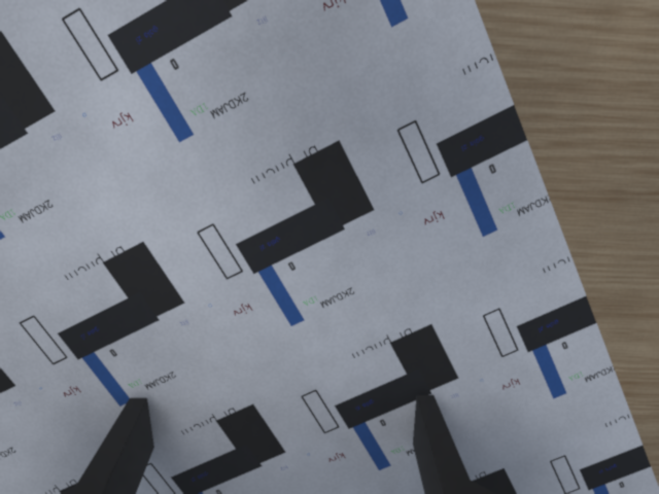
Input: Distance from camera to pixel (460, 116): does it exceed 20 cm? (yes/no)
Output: No
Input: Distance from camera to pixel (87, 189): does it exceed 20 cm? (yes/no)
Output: No
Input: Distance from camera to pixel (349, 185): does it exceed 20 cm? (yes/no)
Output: No
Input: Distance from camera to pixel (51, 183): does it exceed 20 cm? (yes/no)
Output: No
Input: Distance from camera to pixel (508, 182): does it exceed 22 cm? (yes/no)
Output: No
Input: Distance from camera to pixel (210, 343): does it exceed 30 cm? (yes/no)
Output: No
